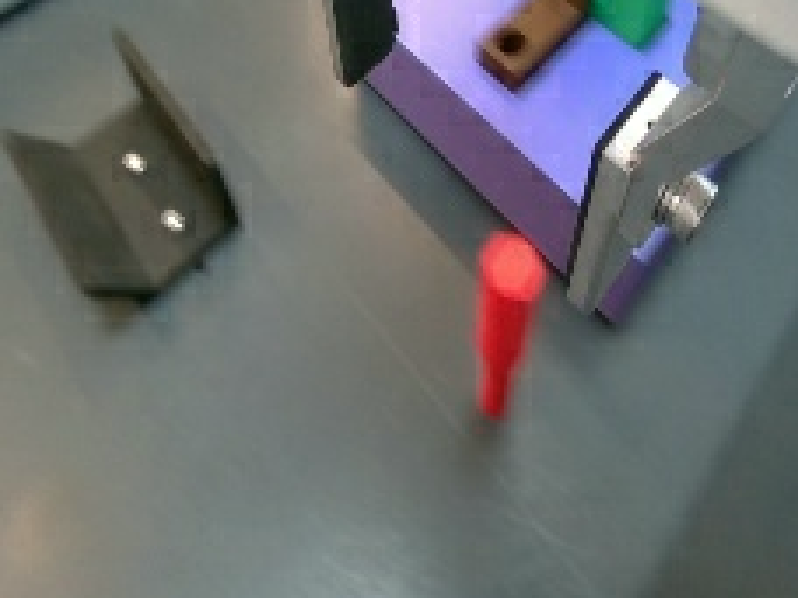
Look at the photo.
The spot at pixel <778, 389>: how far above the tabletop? 0.6 inches.
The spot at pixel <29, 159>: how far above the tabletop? 1.3 inches.
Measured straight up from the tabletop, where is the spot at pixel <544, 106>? 2.1 inches.
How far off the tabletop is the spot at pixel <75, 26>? 0.0 inches.
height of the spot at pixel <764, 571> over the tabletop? 1.5 inches.
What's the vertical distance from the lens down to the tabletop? 10.8 inches.
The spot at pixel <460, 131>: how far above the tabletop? 1.3 inches.
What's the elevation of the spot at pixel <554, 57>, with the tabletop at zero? 2.1 inches.
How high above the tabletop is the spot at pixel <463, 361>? 0.0 inches.
